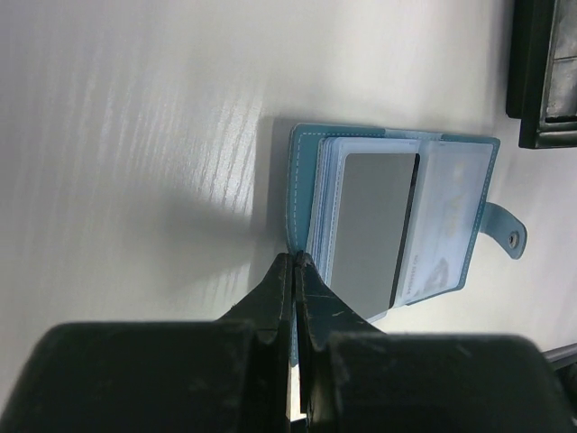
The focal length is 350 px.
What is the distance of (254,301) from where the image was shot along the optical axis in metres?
0.09

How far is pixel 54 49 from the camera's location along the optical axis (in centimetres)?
9.6

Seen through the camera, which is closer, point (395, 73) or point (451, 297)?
point (395, 73)

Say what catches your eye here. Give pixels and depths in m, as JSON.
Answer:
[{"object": "silver-grey card", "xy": [370, 225], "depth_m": 0.166}, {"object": "table", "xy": [135, 180], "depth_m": 0.118}, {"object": "card holder", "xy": [299, 180], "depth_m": 0.139}, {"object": "pale printed card", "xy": [442, 225], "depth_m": 0.199}]

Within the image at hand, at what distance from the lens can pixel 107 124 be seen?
10.9 centimetres

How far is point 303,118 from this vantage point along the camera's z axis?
0.475ft

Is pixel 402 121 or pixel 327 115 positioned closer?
pixel 327 115

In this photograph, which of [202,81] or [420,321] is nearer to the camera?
[202,81]

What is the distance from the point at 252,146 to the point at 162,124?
35 mm

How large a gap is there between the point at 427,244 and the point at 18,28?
192 mm

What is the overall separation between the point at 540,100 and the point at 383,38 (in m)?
0.10

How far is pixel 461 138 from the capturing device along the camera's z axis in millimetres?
185

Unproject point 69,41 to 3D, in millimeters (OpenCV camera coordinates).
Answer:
(-63, -49, 98)

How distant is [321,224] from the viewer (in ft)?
0.49

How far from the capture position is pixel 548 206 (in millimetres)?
293

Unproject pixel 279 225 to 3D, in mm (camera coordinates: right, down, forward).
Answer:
(-6, 3, 155)

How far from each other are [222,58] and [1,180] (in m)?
0.08

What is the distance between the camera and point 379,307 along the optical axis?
188 mm
